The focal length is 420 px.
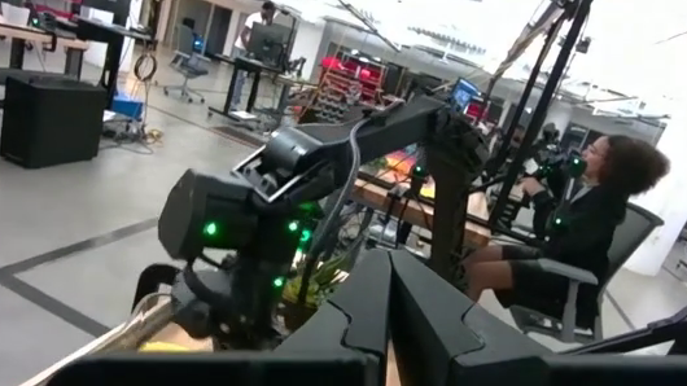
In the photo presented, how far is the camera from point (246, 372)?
3.5 cm

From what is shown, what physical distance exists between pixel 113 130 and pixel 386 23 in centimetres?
317.7

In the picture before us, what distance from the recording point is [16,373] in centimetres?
139.7

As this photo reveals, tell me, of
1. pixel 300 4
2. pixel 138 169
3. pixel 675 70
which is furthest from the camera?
pixel 300 4

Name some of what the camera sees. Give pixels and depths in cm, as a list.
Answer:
- person (582, 241): 167.3 cm

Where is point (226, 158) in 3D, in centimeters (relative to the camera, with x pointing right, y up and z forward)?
(-120.9, 35.4, 438.6)

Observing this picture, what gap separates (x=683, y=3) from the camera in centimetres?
367.4

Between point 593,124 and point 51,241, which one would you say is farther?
point 593,124

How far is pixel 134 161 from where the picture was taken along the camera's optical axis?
3.579 m

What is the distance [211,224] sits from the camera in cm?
38.1

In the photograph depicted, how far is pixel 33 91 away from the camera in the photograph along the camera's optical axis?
2.720m

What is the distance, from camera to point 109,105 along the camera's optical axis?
3.945 m

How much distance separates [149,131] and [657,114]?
5.287 metres

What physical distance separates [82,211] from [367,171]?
1795 mm

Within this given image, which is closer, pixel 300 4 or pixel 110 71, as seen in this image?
pixel 110 71

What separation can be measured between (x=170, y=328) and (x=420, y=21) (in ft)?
16.162

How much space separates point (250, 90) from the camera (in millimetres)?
5552

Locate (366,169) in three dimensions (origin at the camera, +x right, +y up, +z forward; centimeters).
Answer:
(10.6, 11.0, 194.1)
